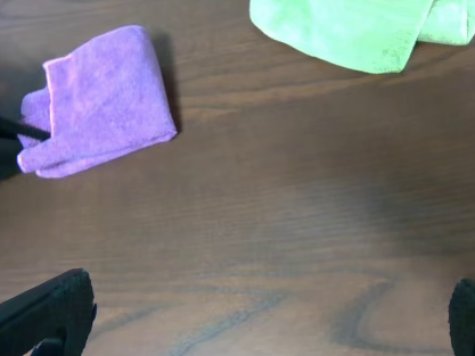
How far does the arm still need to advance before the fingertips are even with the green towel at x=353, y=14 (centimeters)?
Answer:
32.0 cm
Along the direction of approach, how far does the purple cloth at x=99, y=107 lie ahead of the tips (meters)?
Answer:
0.287 m
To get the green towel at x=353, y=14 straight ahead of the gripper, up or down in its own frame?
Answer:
up
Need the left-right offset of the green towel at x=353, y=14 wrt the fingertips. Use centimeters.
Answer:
8.0 cm right
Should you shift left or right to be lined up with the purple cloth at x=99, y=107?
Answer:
left
